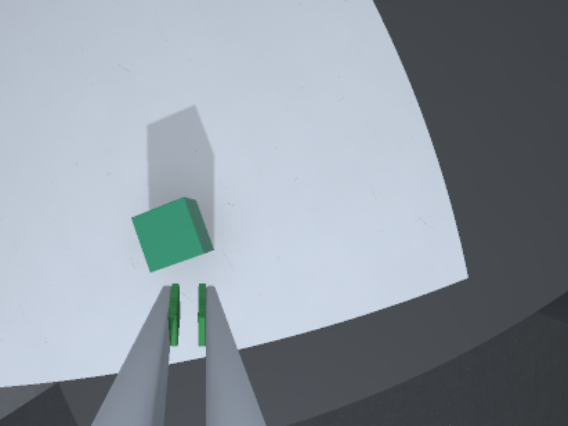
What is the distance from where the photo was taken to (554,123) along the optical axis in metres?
0.292

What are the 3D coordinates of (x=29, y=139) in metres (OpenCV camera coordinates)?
(-0.211, -0.063, 0.287)

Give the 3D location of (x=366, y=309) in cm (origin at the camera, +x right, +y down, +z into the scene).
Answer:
(6.2, 6.9, 28.7)

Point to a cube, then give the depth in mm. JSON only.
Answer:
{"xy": [172, 234], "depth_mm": 248}

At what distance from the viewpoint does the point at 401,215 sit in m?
0.289

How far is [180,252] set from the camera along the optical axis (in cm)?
24.8

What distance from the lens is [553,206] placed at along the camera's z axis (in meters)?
0.291

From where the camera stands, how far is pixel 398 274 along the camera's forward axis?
0.288 m

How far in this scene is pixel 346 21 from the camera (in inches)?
11.50

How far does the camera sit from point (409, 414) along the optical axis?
1.098 m

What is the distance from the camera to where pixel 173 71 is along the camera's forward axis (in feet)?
0.951

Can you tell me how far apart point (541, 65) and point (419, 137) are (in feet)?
0.480
